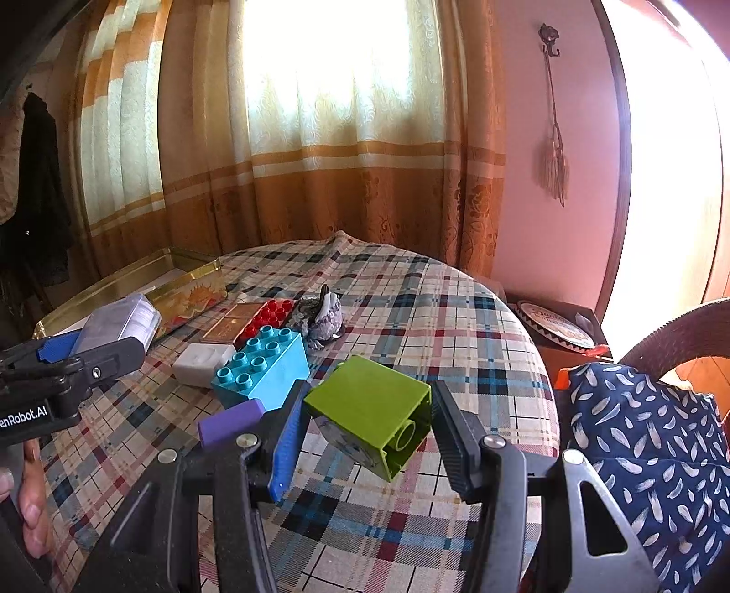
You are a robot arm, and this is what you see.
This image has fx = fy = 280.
From where this photo was taken, how far away is the surface at (391, 314)?

roughly 26.5 centimeters

Of the surface at (385, 418) and the surface at (136, 274), which one is farther from the camera?

the surface at (136, 274)

Quick one: depth of the surface at (195, 239)?

roughly 72.1 centimeters

Need to know if the surface at (399, 482) is further from the camera than the surface at (163, 178). Write 1 for yes and 0 for no.

0

Could you tell me how far apart the surface at (399, 482) and the surface at (195, 239) really are?

roughly 87.1 centimeters

Can you tell how far the surface at (551, 192) is from the camera?

roughly 61.2 centimeters

Any idea how far the surface at (551, 192) is from the surface at (163, 178)?

roughly 112.2 centimeters

